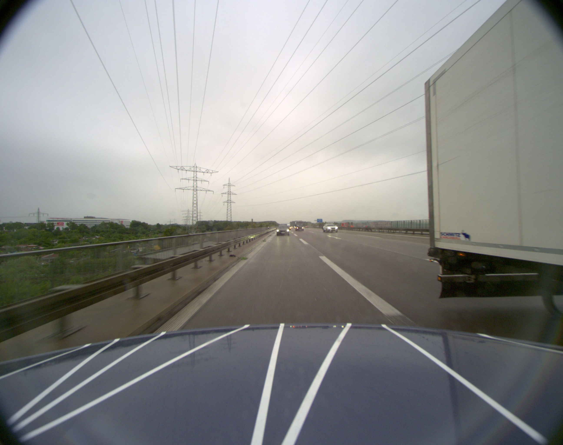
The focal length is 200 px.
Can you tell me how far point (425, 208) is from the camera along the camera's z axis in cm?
346

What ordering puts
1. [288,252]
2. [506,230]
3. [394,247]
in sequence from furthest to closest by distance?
1. [288,252]
2. [394,247]
3. [506,230]

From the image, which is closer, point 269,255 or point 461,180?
point 461,180

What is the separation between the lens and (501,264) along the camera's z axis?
2.26 m

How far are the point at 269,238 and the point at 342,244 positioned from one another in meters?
9.39

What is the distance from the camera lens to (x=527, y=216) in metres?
2.02

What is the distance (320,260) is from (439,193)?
6.71 m

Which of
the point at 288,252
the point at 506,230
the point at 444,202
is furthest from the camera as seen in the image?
the point at 288,252

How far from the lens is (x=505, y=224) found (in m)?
2.22

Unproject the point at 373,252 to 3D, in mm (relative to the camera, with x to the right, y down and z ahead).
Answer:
(5195, 1589, 11344)

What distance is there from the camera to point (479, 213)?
253cm

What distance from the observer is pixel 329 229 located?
3657cm

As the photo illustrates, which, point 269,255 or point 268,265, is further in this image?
point 269,255

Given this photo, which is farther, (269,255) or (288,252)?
(288,252)

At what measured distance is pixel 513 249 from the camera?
216 cm

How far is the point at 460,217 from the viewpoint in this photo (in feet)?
9.19

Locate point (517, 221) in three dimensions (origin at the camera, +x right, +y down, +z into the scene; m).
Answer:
(2.52, -0.03, 2.12)

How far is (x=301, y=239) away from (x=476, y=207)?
1960 cm

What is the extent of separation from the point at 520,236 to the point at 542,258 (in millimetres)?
273

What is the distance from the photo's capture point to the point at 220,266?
767 centimetres

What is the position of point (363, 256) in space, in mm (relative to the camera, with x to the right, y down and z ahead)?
(4135, 1622, 10086)

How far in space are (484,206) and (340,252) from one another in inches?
371

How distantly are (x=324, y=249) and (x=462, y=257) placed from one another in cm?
1073
